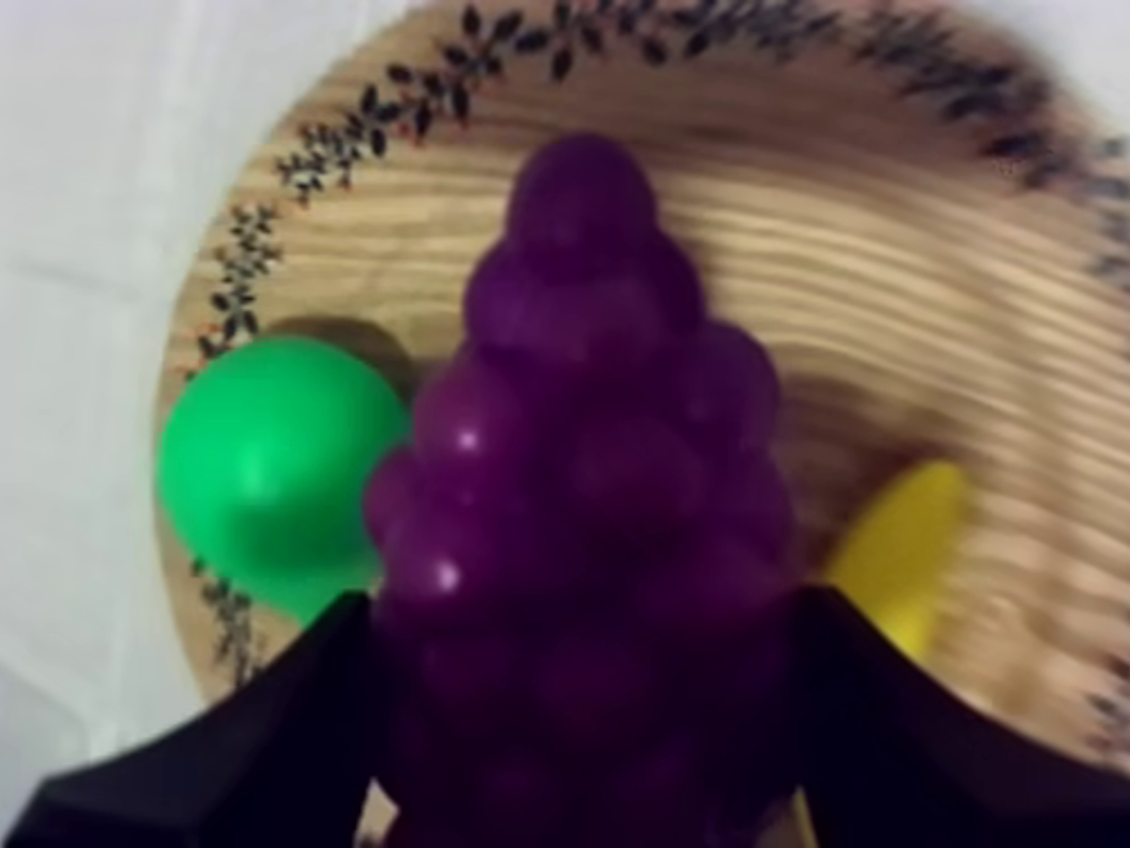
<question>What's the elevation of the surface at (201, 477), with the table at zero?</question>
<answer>The surface at (201, 477) is 56 millimeters above the table.</answer>
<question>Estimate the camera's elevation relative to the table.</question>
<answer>The lens's height over the table is 214 millimeters.</answer>
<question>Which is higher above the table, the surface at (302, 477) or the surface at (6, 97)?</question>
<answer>Of the surface at (302, 477) and the surface at (6, 97), the surface at (302, 477) is higher.</answer>
